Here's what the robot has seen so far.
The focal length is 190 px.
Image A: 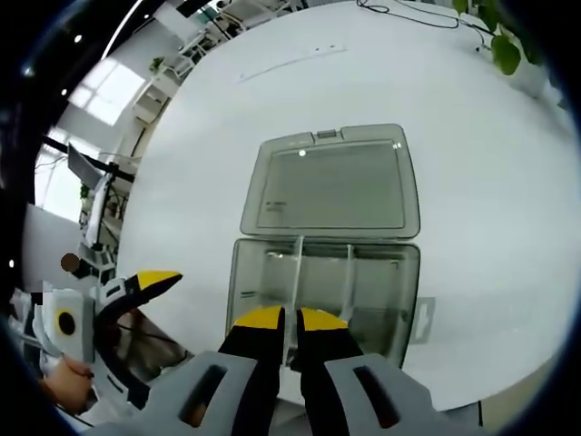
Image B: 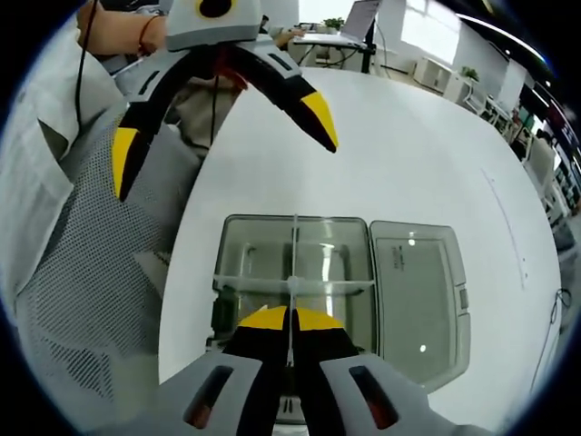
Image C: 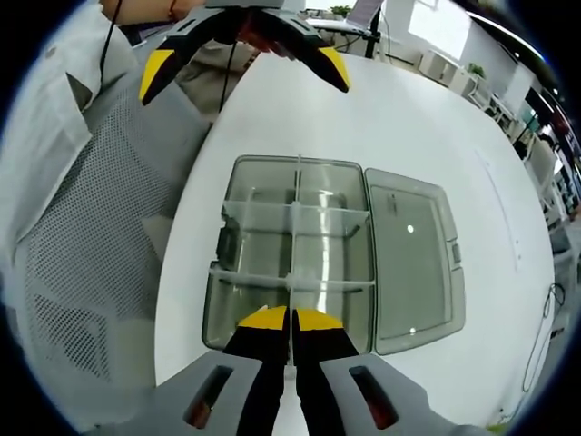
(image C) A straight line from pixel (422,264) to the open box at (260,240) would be 16 cm long.
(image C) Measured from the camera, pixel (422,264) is 15 cm away.
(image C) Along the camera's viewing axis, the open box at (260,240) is 18 cm out.
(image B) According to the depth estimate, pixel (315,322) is 9 cm from the camera.
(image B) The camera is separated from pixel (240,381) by 4 cm.
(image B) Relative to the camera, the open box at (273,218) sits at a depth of 15 cm.
